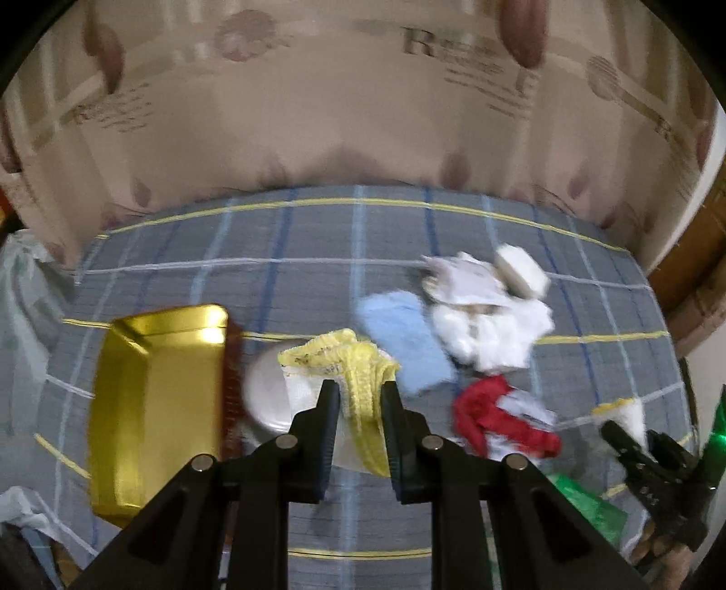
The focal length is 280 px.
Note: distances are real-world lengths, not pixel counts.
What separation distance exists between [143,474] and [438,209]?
0.524 meters

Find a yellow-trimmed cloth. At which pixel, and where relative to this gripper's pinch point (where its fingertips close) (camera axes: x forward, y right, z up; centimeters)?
(357, 385), offset (-0.2, 0.0, 0.1)

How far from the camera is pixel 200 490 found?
0.052 metres

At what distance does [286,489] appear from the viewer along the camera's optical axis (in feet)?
0.205

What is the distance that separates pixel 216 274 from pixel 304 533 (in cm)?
31.9

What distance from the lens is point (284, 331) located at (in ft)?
0.966

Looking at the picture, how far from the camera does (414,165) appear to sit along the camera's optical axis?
37.9cm

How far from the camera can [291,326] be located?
0.298 metres

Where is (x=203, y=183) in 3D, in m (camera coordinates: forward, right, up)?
(0.377, -0.259, 0.217)

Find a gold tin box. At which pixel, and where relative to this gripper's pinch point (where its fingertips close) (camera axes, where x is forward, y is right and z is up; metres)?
(154, 409), offset (0.106, -0.228, -0.073)

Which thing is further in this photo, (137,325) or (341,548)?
(137,325)

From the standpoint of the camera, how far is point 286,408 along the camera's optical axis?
0.698 ft

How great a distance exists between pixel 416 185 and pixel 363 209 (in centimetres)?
10.5

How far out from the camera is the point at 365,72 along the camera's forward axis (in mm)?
254

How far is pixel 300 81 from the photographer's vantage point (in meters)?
0.257

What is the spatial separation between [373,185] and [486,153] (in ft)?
0.618

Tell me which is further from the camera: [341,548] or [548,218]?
[548,218]

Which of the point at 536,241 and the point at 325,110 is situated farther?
the point at 536,241

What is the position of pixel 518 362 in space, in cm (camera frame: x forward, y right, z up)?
(24.0, 15.9, -5.0)
